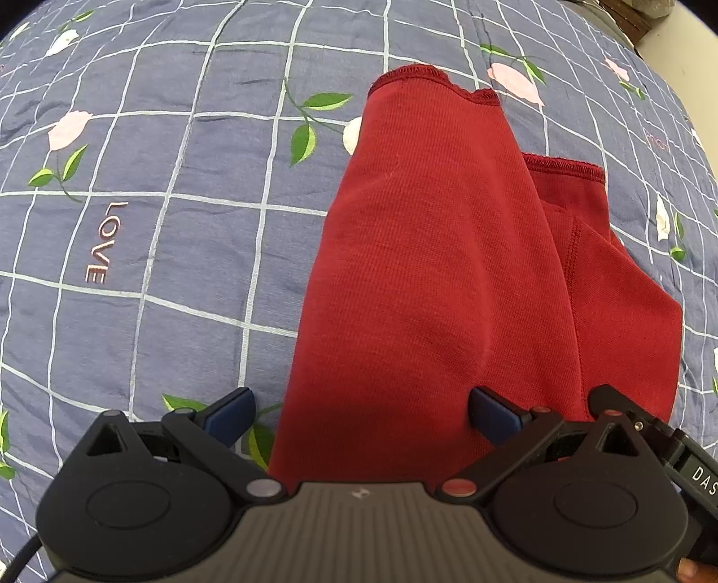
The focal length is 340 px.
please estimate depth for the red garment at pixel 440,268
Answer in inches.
4.8
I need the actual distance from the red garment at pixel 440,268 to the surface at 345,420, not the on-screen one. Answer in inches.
2.6
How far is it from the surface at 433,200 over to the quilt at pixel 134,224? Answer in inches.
6.8
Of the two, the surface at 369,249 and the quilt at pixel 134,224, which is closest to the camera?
surface at 369,249
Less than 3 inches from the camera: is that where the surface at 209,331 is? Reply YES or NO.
NO
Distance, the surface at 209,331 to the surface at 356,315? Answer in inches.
3.6
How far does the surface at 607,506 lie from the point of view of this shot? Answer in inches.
1.7
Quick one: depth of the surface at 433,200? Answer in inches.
4.9
